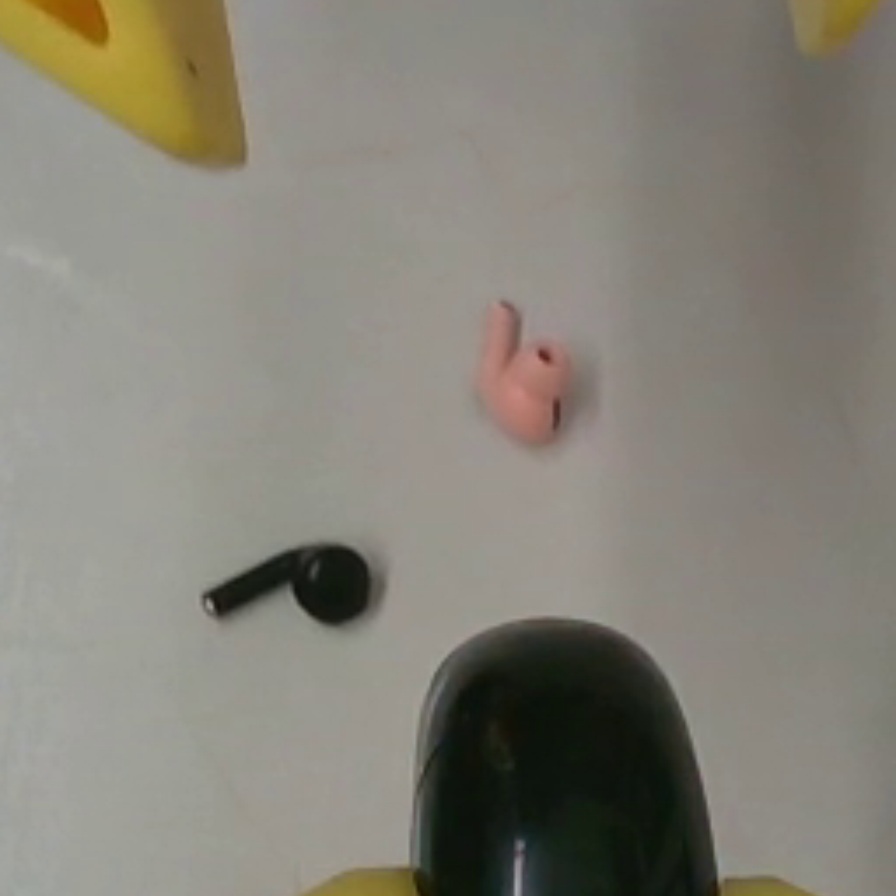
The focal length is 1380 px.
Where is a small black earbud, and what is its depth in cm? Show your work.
Pixel: (334, 586)
Endpoints: (218, 584), (372, 584)
Apparent size = 372 − 218 = 154 px
Physical size ≈ 3.0 cm
Distance = focal length × physical size ÷ apparent size = 1380 × 3.0 ÷ 154 = 26.9 cm
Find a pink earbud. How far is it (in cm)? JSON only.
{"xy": [519, 376], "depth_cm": 28.1}
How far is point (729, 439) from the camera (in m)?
0.299
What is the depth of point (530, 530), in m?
0.288
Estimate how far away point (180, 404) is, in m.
0.287
